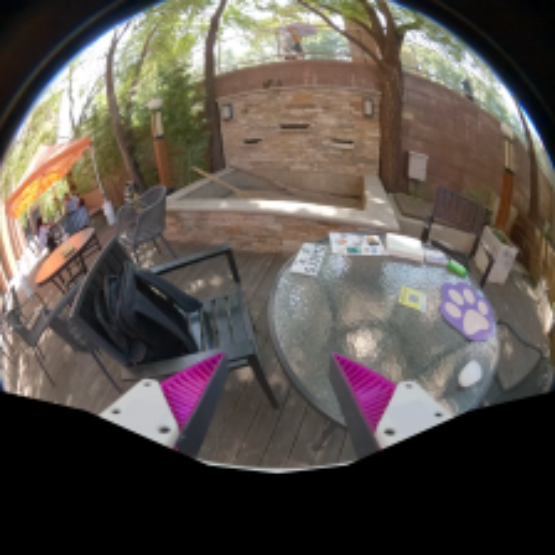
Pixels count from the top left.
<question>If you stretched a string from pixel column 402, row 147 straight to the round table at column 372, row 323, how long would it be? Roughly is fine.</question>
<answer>The 3D distance between pixel column 402, row 147 and the round table at column 372, row 323 comes to 3.4 m.</answer>
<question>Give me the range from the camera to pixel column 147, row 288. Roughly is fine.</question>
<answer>The camera is separated from pixel column 147, row 288 by 0.7 m.</answer>
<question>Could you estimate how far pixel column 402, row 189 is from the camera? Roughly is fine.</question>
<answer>The distance from the camera to pixel column 402, row 189 is 2.9 m.</answer>
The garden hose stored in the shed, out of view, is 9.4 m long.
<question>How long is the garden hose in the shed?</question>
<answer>9.4 m</answer>
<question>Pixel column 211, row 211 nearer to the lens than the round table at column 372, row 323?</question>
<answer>No.</answer>
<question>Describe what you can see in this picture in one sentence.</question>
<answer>An outdoor wooden deck with a glass-topped table holding papers and a purple paw-print item, a dark chair with a black bag on it, a stone wall feature behind, and trees and an orange canopy in the background.</answer>
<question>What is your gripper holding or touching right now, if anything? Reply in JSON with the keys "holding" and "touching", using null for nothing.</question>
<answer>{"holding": null, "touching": null}</answer>
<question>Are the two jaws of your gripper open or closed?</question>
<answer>Open</answer>
